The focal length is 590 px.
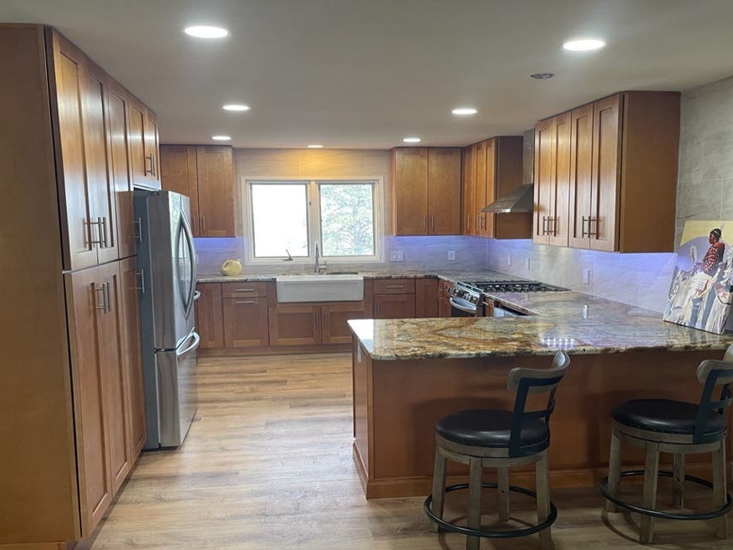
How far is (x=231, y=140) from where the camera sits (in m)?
5.60

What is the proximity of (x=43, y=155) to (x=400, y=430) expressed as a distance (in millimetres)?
2001

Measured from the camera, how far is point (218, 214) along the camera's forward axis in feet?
19.8

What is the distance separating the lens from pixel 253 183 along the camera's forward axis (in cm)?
640

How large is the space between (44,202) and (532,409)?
2.44 meters

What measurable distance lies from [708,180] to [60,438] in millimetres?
3390

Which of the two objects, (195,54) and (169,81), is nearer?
(195,54)

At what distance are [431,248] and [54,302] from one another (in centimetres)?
474

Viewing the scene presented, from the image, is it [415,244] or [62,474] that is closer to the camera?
[62,474]

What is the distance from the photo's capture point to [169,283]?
3.49 metres

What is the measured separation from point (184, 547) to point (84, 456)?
58 centimetres

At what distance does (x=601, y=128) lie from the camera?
11.5ft

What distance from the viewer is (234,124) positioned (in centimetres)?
453

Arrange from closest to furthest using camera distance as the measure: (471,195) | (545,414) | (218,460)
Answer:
(545,414), (218,460), (471,195)

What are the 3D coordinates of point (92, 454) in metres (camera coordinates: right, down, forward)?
(-1.19, 0.78, 2.60)

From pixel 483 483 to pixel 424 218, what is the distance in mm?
3698

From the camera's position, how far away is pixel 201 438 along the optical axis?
382 cm

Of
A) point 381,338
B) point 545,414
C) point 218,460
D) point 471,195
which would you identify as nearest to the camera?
point 545,414

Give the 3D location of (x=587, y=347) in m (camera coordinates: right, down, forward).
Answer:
(1.03, 0.34, 2.71)

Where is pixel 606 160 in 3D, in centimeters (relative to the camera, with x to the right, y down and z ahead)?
(144, -69, 346)

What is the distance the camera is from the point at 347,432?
12.6 feet

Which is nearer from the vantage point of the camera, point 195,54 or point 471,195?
point 195,54

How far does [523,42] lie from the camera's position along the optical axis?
92.7 inches
